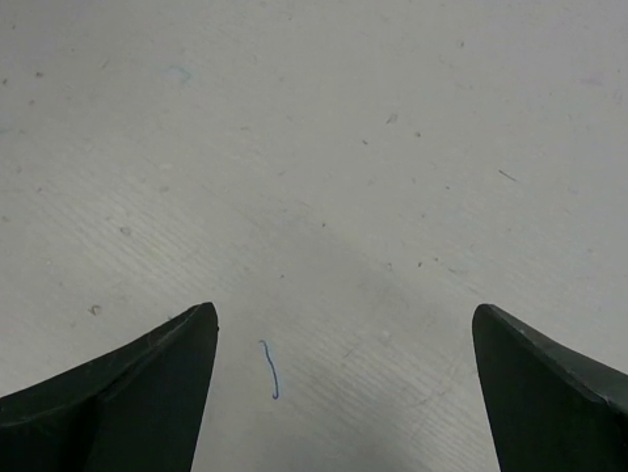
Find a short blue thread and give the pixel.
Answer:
[273, 369]

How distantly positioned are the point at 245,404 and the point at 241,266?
0.186 feet

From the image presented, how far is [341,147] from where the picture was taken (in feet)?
0.811

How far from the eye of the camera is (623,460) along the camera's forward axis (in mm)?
65

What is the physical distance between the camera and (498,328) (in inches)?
4.87

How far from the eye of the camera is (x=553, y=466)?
87 millimetres

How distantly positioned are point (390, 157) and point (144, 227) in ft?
0.379

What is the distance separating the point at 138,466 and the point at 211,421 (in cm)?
10.5

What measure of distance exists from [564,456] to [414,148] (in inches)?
7.23

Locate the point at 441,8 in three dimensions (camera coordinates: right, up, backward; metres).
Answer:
(0.071, 0.127, -0.287)

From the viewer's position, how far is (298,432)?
196mm

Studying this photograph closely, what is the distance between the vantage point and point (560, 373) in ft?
0.298

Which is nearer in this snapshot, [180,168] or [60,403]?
[60,403]

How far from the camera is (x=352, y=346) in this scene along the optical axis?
0.209 m

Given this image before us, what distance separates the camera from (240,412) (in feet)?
0.649

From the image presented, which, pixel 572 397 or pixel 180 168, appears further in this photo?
pixel 180 168

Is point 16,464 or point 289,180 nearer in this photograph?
point 16,464

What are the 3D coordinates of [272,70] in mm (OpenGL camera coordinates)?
(-21, 83, -263)
